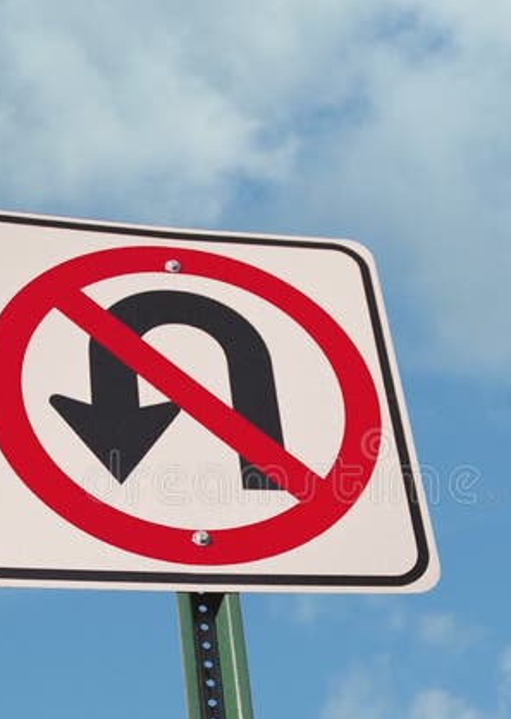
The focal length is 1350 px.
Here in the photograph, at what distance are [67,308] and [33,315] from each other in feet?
0.23

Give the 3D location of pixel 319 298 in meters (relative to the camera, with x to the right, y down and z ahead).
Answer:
(0.14, -0.13, 2.92)

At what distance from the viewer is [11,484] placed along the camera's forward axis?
2.40m

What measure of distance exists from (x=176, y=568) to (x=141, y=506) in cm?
14

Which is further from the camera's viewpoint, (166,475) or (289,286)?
(289,286)

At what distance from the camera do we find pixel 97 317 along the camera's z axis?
2.70 metres

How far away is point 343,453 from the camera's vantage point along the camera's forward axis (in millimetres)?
2629

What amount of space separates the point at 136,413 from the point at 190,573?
0.36m

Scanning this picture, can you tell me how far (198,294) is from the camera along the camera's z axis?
9.21 feet

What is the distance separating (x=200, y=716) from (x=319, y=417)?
2.24 feet

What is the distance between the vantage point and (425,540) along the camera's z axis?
2536 mm

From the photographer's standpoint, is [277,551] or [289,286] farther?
[289,286]

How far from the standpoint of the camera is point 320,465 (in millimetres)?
2585

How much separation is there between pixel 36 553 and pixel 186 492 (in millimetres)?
292

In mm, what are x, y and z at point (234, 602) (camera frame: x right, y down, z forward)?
(-37, 427, 2357)

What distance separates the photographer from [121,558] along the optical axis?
233 cm

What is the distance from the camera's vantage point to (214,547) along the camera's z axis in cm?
238

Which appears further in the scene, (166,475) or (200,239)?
(200,239)

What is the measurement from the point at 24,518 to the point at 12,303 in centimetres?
52

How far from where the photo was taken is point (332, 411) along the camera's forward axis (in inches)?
106

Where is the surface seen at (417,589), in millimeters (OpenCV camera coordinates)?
(300, 426, 2483)
